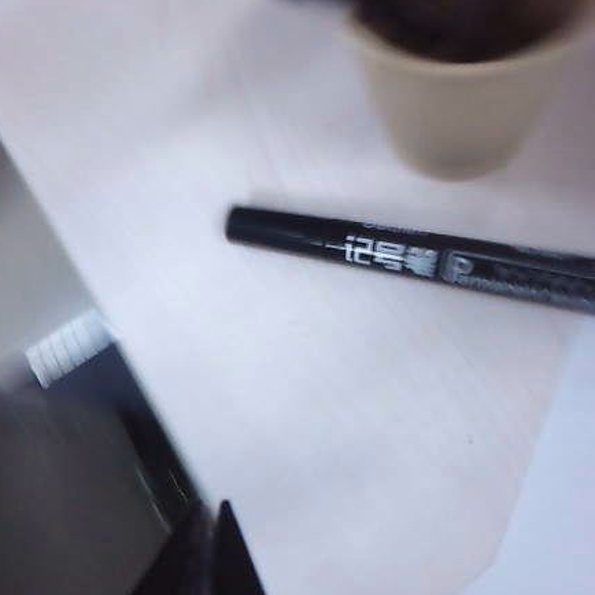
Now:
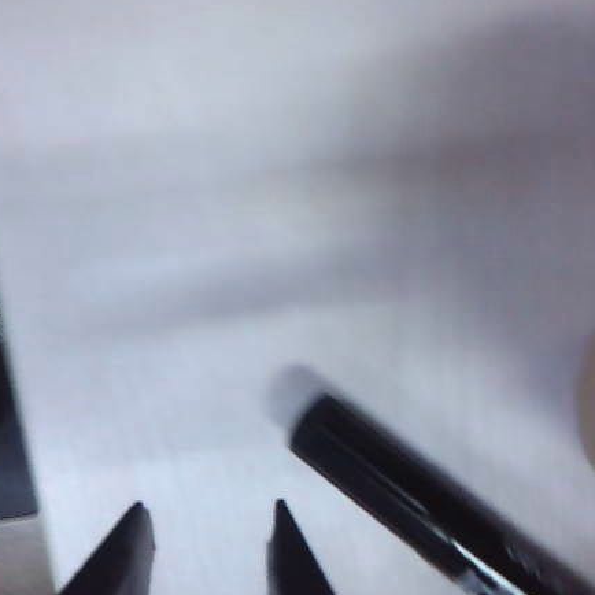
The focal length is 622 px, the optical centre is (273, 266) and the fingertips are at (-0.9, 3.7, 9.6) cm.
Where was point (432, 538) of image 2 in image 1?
[315, 247]
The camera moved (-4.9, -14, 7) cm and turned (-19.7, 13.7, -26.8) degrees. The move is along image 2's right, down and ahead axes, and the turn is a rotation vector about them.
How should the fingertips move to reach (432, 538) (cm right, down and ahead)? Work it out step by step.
In image 1: (315, 247)
Lens distortion: small
Without the rotation = (315, 247) rotated by (19.7, -13.7, 26.8) degrees = (224, 15)
Disparity in y = 15 - 538 = -523 px
Pixels from centre = 15 - 266 = -251 px
Depth = (focal length × move down - pixels from centre × move ahead) / disparity = (622 × (-14) - (-251) × 7) / (-523) = (-8708 - (-1757)) / (-523) = -6951 / (-523) = 13.3 cm
Right of the camera = (x - centre x) × depth / focal length = (432 - 273) × 13.3 / 622 = 3.4 cm
Down from the camera = (y - centre y) × depth / focal length = (538 - 266) × 13.3 / 622 = 5.8 cm
Offset = (right, down, depth) - fingertips = (3.4, 5.8, 13.3) - (-0.9, 3.7, 9.6) = (4.3, 2.1, 3.7) cm
Between the fingers? no
